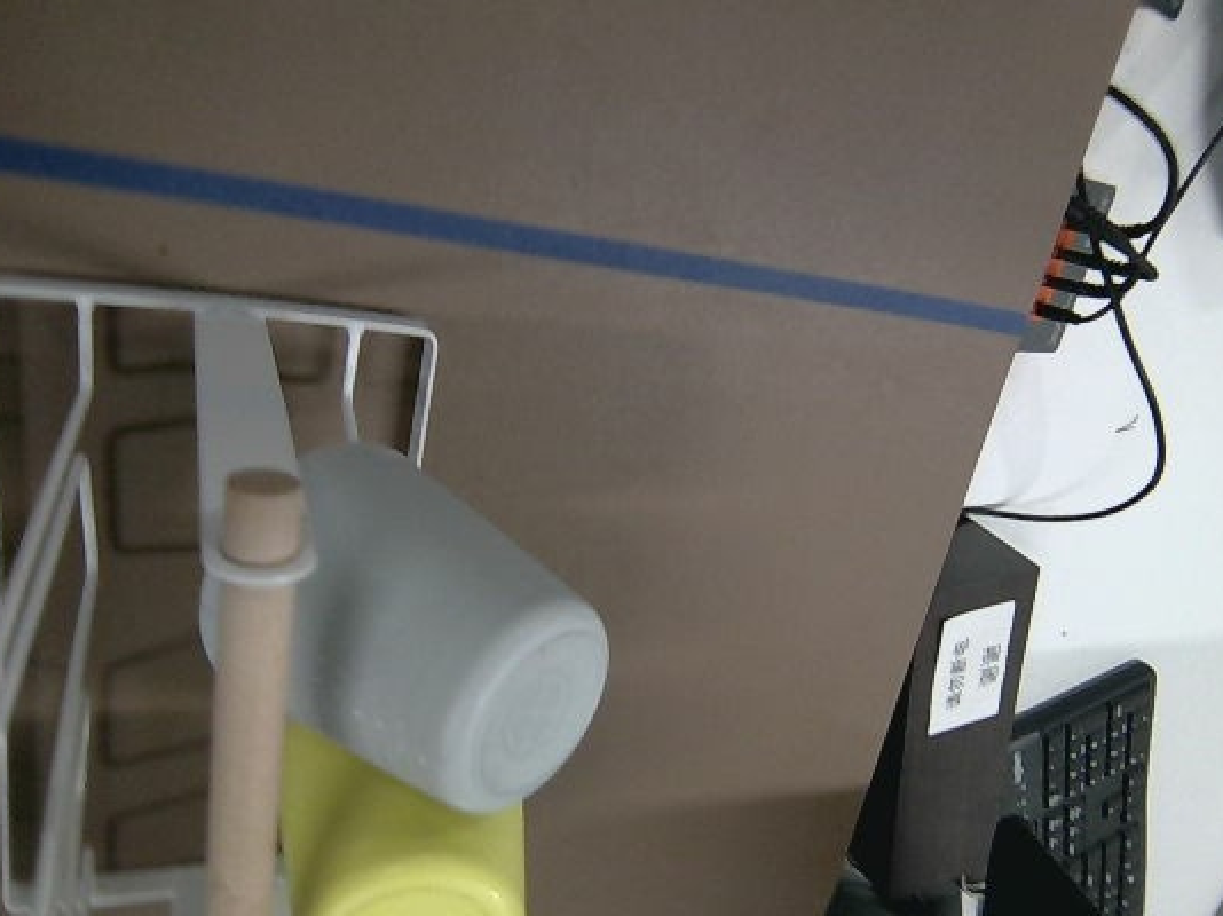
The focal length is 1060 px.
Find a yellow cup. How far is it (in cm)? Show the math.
Location: (404, 880)
Edges: (289, 875), (523, 875)
Apparent span = 523 − 289 = 234 px
True span ≈ 5.8 cm
Distance = focal length × true span / apparent span = 1060 × 5.8 / 234 = 26.3 cm
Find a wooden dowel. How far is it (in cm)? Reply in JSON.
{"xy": [266, 500], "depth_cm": 18.9}
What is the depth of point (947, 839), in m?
0.666
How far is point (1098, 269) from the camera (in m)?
0.544
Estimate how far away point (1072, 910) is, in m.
0.518
